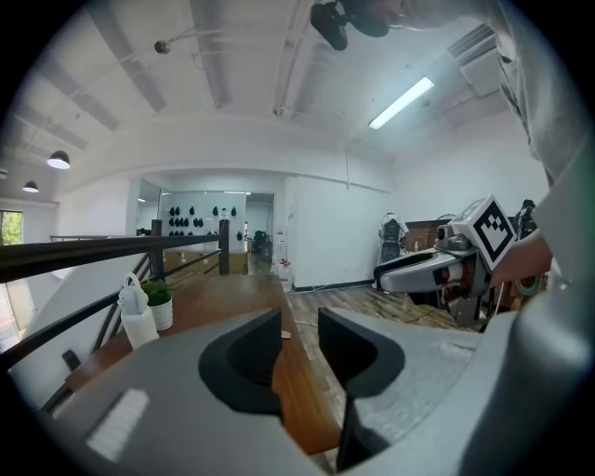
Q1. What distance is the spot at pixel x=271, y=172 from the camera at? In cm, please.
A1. 232.4

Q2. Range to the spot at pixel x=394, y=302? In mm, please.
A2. 1894

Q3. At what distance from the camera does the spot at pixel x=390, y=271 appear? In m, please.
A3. 0.167

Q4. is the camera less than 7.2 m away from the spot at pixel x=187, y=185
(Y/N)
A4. Y.

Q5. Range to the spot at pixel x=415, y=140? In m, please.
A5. 2.185

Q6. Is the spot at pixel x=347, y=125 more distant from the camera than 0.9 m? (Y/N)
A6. Y.

